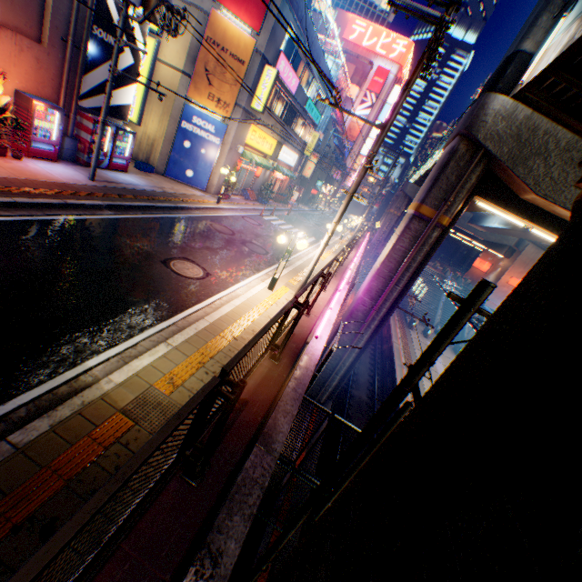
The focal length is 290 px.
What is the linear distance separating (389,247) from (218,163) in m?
12.9

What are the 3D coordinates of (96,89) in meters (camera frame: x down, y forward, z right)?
(-8.64, 12.48, -8.33)

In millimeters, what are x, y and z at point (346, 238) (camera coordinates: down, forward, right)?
(-5874, 32688, 6282)

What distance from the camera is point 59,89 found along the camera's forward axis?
11.5 metres

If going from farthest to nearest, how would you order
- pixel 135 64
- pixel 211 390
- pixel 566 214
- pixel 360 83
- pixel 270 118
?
pixel 360 83
pixel 270 118
pixel 135 64
pixel 566 214
pixel 211 390

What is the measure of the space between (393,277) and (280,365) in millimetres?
9525

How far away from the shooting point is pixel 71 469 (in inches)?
134

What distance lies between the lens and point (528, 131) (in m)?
10.1

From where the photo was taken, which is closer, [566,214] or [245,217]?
[566,214]

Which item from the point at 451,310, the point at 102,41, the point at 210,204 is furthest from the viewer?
the point at 451,310

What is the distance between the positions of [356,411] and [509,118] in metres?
16.7

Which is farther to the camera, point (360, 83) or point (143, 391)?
point (360, 83)

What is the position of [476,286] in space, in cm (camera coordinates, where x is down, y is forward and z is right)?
(-6, 396, 252)

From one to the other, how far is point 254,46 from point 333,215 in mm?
40061

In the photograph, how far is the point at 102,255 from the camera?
315 inches

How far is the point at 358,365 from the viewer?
24391 millimetres

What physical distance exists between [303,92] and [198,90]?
11358mm

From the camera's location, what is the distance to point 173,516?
2607 millimetres

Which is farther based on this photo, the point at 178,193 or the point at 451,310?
the point at 451,310

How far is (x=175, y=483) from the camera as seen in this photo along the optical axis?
9.35 ft

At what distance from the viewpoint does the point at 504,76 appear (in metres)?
10.4

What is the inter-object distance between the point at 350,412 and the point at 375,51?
66.5 meters

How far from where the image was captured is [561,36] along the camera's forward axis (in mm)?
8102
